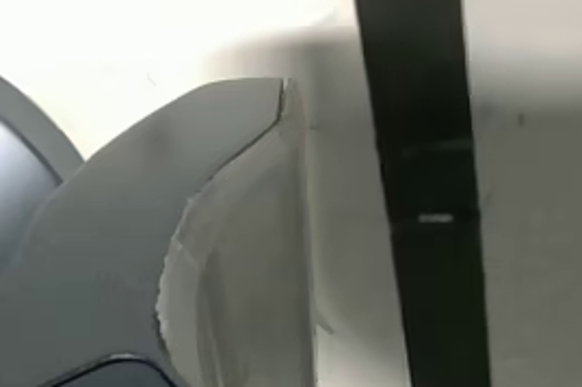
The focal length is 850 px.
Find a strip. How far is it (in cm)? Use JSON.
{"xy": [420, 122], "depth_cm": 17.1}
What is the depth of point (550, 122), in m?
0.167
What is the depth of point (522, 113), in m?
0.167
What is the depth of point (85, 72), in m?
0.177
